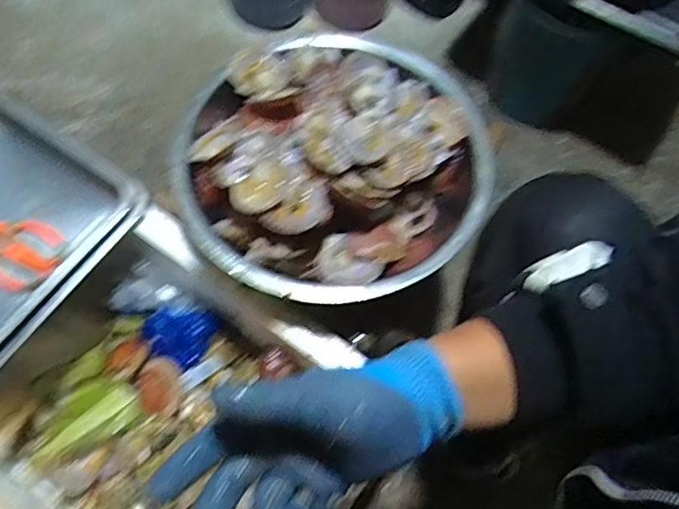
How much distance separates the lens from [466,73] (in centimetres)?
127.4

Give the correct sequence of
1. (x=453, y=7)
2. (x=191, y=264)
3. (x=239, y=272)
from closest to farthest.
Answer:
(x=239, y=272) → (x=191, y=264) → (x=453, y=7)

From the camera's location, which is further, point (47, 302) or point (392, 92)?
point (392, 92)

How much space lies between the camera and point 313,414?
31.6cm

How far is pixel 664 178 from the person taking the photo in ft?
3.702

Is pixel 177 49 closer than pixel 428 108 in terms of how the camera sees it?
No

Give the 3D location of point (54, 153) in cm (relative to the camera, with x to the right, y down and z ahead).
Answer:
(-37.9, -13.5, 73.3)

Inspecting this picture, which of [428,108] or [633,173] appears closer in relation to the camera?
[428,108]

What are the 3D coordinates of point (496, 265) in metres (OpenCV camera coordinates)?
(0.135, 0.010, 0.486)

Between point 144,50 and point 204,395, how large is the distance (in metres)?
0.863

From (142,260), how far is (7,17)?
2.658ft

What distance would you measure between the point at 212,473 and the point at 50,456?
0.513 m

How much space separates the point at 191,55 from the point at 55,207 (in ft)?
2.224

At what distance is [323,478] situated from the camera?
37.1 cm

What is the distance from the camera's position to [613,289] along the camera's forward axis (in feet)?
1.163

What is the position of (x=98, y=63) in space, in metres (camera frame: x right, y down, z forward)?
(-0.521, -0.413, 1.193)

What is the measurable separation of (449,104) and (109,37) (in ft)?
2.796

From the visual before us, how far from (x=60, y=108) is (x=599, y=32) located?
1044 mm

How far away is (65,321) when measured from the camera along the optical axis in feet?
2.564

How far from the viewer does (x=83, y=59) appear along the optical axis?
3.899ft

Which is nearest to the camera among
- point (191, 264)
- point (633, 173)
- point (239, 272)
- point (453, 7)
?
point (239, 272)

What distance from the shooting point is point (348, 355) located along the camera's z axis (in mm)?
669

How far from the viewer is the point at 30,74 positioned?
1.167 meters
